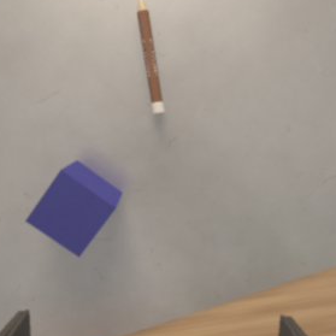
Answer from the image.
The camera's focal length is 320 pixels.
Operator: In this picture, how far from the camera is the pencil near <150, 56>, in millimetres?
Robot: approximately 253 millimetres
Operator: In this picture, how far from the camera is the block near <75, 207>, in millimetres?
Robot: approximately 230 millimetres
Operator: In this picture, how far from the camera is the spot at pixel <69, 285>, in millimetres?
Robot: approximately 291 millimetres
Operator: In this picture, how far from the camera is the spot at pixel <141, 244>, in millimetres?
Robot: approximately 287 millimetres
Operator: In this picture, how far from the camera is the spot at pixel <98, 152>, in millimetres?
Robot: approximately 272 millimetres
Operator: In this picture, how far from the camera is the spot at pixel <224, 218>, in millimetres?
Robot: approximately 285 millimetres
